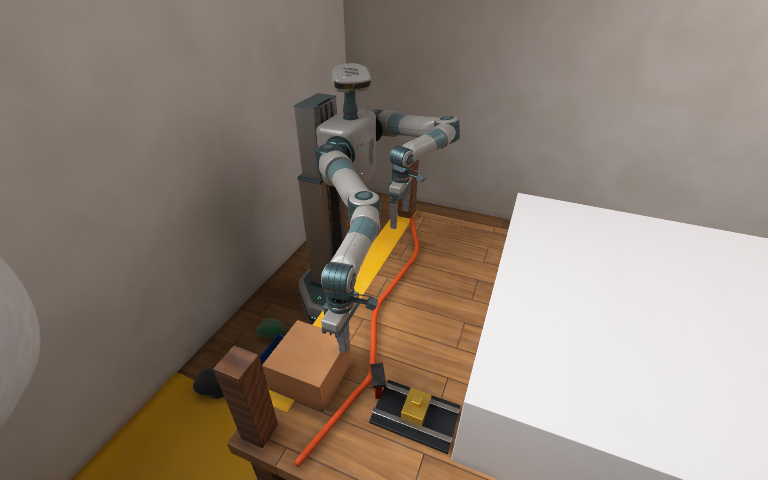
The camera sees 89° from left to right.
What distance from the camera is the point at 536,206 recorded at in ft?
4.897

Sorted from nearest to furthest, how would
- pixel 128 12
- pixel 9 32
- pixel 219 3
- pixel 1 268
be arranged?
pixel 1 268 → pixel 9 32 → pixel 128 12 → pixel 219 3

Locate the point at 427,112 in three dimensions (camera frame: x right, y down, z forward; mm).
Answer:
(341, -1000, 3044)

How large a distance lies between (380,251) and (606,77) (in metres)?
1.973

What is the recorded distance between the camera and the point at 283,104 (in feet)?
7.752

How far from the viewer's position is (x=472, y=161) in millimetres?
3122

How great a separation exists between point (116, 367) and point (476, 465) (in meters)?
1.578

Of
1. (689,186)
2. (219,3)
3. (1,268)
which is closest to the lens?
(1,268)

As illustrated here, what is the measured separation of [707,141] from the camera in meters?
2.461

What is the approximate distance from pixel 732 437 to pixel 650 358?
19.7 centimetres

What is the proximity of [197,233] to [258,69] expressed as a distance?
0.935 m

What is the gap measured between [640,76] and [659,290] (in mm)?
1915

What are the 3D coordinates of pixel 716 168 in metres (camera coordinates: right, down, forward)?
(2.159, -0.464, 2.521)

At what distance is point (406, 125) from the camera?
1.730 metres

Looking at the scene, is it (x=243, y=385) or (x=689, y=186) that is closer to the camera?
(x=243, y=385)

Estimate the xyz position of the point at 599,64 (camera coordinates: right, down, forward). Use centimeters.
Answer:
(136.3, -111.0, 245.6)

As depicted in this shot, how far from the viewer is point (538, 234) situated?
1339mm

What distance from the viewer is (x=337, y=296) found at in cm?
95.3

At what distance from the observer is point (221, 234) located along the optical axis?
2.115 metres

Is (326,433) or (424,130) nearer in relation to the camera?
(326,433)

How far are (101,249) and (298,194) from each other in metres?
1.386

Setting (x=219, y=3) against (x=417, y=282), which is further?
(x=219, y=3)

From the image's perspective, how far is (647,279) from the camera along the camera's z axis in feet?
3.781
